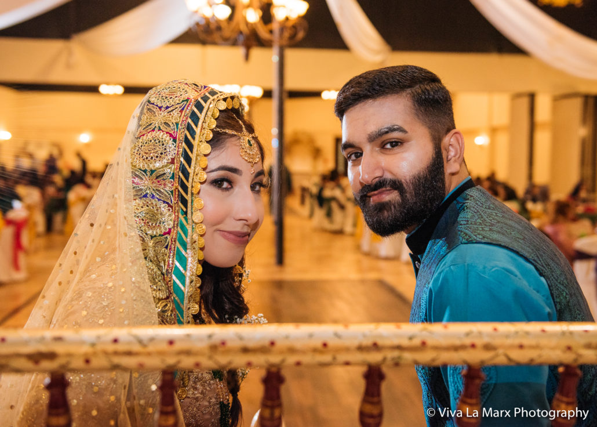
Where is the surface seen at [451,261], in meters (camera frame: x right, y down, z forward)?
(0.30, 0.09, 0.99)

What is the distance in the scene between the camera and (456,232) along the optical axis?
106 centimetres

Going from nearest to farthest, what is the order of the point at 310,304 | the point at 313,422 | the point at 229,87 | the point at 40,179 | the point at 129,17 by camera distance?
1. the point at 40,179
2. the point at 313,422
3. the point at 310,304
4. the point at 129,17
5. the point at 229,87

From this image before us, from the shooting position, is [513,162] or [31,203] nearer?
[31,203]

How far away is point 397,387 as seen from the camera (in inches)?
128

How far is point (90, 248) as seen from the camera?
122 centimetres

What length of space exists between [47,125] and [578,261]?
13.7 feet

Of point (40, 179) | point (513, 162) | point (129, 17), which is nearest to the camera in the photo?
point (40, 179)

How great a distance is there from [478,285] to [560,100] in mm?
12625

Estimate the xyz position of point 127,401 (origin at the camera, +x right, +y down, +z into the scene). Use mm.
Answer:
(-356, 392, 1055)

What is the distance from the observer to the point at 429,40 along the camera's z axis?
9.66 meters

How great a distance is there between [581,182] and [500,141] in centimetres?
630

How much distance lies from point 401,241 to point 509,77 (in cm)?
529

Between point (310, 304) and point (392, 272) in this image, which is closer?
point (310, 304)

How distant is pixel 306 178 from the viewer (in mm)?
18875

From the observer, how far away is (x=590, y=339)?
75cm

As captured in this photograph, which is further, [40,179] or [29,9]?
[29,9]

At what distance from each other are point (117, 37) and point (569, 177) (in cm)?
1036

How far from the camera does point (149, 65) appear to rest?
32.1ft

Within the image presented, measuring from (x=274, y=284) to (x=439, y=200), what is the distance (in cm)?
503

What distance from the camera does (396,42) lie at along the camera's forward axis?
963cm

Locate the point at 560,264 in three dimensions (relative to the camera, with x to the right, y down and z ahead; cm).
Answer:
(57, 11, 111)

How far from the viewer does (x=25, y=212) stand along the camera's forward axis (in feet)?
22.1
